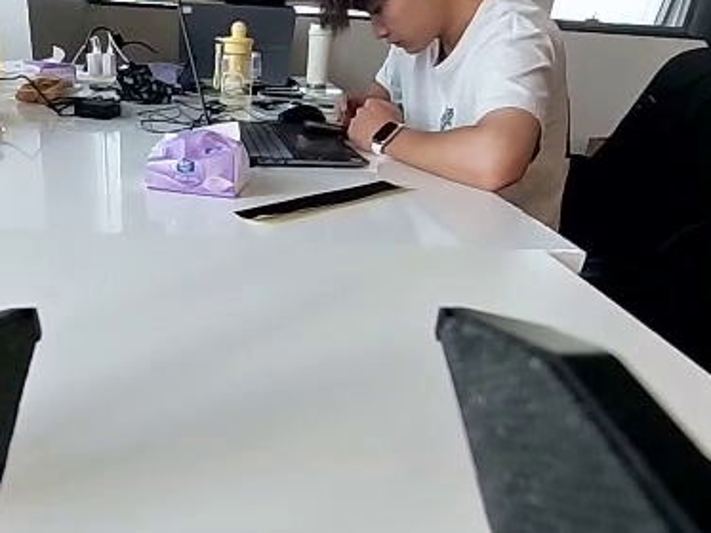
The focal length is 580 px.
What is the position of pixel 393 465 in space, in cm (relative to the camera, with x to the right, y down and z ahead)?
(2.0, 10.6, 31.0)

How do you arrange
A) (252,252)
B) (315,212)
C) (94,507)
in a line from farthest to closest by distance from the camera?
(315,212)
(252,252)
(94,507)

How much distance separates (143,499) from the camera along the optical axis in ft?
0.848

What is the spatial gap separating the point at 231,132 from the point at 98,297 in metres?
0.342

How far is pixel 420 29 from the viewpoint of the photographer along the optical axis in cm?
101.8

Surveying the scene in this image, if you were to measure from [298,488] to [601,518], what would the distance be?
0.240 meters

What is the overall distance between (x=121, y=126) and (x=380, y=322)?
78.2 cm

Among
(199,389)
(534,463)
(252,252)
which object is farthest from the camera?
(252,252)

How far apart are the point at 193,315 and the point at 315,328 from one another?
0.093 meters

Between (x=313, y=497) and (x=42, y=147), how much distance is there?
0.764m

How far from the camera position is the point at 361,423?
0.338 metres

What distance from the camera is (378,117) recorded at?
3.259 ft

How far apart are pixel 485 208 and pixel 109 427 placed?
22.82 inches

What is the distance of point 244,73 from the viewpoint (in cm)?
129.0

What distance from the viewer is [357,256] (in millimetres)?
576

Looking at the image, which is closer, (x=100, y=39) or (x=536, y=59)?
(x=536, y=59)

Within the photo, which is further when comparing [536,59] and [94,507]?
[536,59]

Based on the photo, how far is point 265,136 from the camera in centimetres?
101.2

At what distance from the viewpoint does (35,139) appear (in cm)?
86.6

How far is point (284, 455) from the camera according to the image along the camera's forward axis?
0.302 metres

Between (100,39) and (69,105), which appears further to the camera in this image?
(100,39)

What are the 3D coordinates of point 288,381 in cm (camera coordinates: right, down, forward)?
(-4.3, 7.4, 36.5)

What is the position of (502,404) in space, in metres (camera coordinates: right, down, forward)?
(0.020, 0.019, 0.084)
